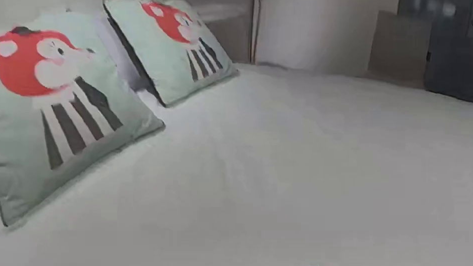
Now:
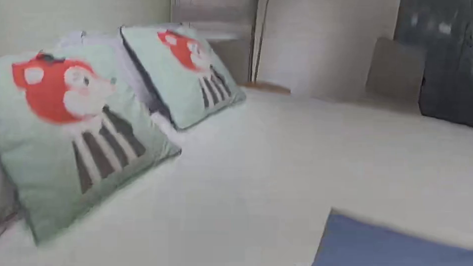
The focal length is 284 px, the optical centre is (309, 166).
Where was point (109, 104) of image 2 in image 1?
[83, 74]
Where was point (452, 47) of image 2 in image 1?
[457, 24]
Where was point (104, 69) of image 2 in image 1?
[82, 40]
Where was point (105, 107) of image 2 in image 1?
[79, 77]
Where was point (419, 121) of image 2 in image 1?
[424, 97]
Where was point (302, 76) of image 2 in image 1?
[302, 53]
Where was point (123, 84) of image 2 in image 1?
[101, 55]
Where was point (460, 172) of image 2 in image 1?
[469, 147]
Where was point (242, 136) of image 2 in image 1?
[231, 108]
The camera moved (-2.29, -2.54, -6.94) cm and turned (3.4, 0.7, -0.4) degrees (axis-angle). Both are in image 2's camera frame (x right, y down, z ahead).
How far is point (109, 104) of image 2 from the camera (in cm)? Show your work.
Match in image 1: (83, 74)
Lens distortion: too large to triangulate
Depth by eye ≈ 51.0 cm
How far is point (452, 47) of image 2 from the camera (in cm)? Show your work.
Match in image 1: (457, 24)
Lens distortion: too large to triangulate
Depth by eye ≈ 242.6 cm
